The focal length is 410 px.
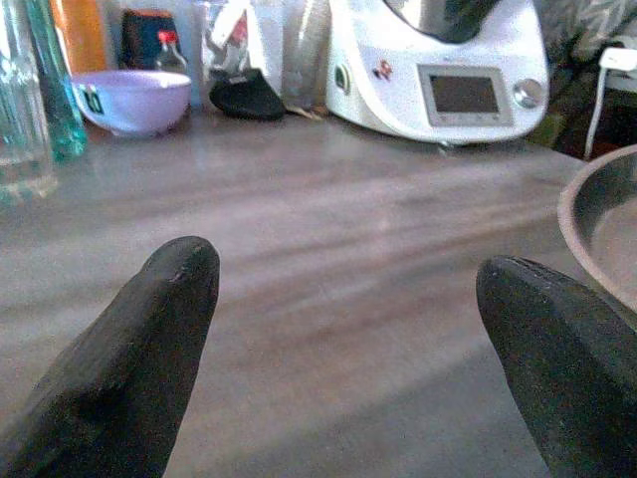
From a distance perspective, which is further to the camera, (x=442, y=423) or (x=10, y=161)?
(x=10, y=161)

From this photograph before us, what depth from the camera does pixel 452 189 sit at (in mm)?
369

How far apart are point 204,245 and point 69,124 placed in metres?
0.370

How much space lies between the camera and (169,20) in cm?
54.6

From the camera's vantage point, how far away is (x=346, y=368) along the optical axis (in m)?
0.170

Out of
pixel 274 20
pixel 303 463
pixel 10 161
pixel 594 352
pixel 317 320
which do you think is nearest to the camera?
pixel 594 352

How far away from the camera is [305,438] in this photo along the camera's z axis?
14.1 cm

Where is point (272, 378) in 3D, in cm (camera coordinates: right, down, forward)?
(-2.0, 5.8, 16.4)

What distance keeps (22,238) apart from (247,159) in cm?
21.0

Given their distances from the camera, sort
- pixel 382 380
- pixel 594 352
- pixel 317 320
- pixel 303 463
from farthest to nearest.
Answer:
pixel 317 320 > pixel 382 380 > pixel 303 463 > pixel 594 352

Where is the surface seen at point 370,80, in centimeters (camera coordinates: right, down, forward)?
(5.4, -17.7, 45.5)

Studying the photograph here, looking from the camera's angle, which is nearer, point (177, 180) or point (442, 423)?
point (442, 423)

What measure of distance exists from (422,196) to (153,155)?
0.267 metres

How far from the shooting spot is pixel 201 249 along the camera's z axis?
3.59 inches

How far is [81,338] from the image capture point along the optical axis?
0.063 m

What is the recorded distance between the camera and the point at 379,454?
13.7 cm

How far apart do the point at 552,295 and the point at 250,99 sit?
545 mm

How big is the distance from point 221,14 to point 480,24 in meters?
0.349

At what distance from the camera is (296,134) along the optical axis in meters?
0.508

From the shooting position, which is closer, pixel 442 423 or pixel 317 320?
pixel 442 423

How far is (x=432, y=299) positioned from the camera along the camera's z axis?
0.715ft

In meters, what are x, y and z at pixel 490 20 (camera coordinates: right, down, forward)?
(0.219, -0.282, 0.524)

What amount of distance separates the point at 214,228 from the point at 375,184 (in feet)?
0.524
